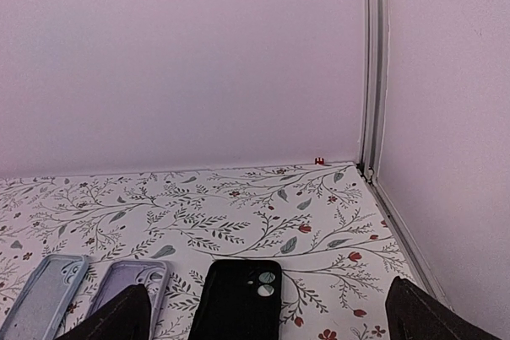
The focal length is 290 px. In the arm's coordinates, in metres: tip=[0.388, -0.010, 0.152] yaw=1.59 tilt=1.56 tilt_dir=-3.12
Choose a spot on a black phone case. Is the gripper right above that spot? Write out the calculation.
Black phone case: at (235, 326)
Spot straight below the gripper: below the picture
Error right in the picture ≈ -0.035 m
Error up in the picture ≈ 0.076 m
Picture right, in the arm's axes = (cos(yaw), sin(yaw)) = (cos(1.59), sin(1.59)) = (-0.019, 1.000)
Picture up, in the arm's axes = (-sin(yaw), cos(yaw)) = (-1.000, -0.019)
Move = error right × picture right + error up × picture up = -0.035 × (-0.019, 1.000) + 0.076 × (-1.000, -0.019) = (-0.075, -0.036) m
New position = tip + move = (0.388, -0.010) + (-0.075, -0.036) = (0.313, -0.046) m
Distance to move = √((-0.075)² + (-0.036)²) = 0.083 m
Lined up (within 0.02 m)? 0.083 ≥ 0.02, so no
